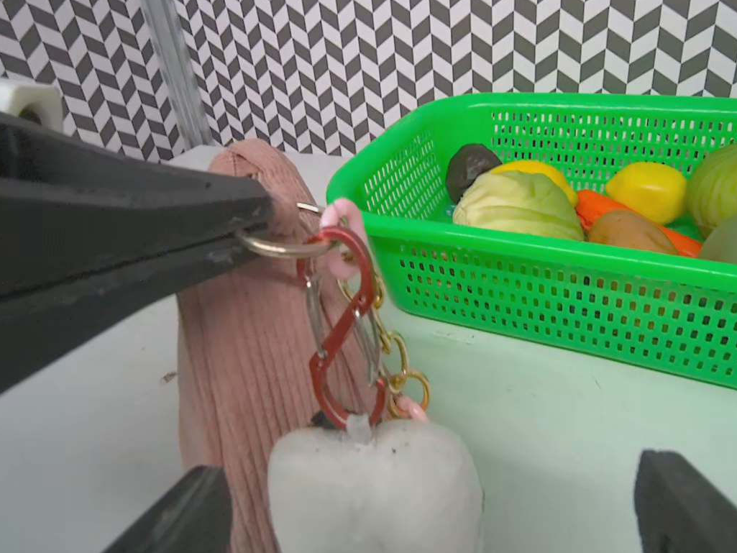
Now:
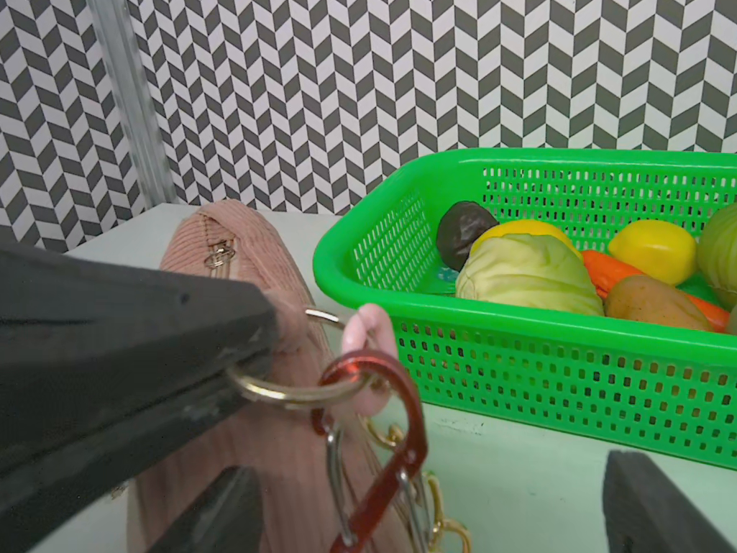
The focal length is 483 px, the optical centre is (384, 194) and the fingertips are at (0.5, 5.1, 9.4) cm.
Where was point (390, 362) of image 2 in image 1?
[353, 236]
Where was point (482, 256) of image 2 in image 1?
[476, 190]
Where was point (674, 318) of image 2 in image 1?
[639, 244]
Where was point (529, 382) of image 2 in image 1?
[510, 298]
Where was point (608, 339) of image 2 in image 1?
[574, 259]
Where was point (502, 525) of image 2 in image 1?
[483, 415]
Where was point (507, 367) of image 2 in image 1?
[492, 285]
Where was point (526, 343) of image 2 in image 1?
[506, 263]
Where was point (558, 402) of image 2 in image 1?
[535, 316]
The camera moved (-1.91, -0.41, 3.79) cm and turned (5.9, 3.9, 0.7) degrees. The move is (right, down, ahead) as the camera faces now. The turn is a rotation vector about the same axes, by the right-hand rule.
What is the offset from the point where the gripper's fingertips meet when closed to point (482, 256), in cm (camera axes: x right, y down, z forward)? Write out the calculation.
Match in image 1: (476, 190)
Lens distortion: small
Corrected for the turn = (476, 190) rotated by (-5.9, -3.9, -0.7) degrees = (443, 239)
Disparity in x = 443 - 482 = -39 px
Pixels from centre = 443 - 384 = 59 px
Depth = (focal length · move right - pixels from centre · move ahead) / disparity = (483 · (-1.91) - 59 · 3.79) / (-39) = (-922.53 - 223.61) / (-39) = -1146.14 / (-39) = 29.4 cm
Right of the camera ≈ 6.0 cm
Down from the camera ≈ 3.5 cm
Offset = (right, down, depth) - fingertips = (6.0, 3.5, 29.4) - (0.5, 5.1, 9.4) = (5.5, -1.6, 20.0) cm
Would the fingertips close on that exact spot? no
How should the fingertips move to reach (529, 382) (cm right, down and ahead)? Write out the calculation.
Match in image 1: (510, 298)
Lens distortion: small
Corrected for the turn = (510, 298) rotated by (-5.9, -3.9, -0.7) degrees = (480, 348)
Disparity in x = 480 - 529 = -49 px
Pixels from centre = 480 - 384 = 96 px
Depth = (focal length · move right - pixels from centre · move ahead) / disparity = (483 · (-1.91) - 96 · 3.79) / (-49) = (-922.53 - 363.84) / (-49) = -1286.37 / (-49) = 26.3 cm
Right of the camera ≈ 7.9 cm
Down from the camera ≈ 9.5 cm
Offset = (right, down, depth) - fingertips = (7.9, 9.5, 26.3) - (0.5, 5.1, 9.4) = (7.4, 4.4, 16.9) cm
Would the fingertips close on that exact spot? no
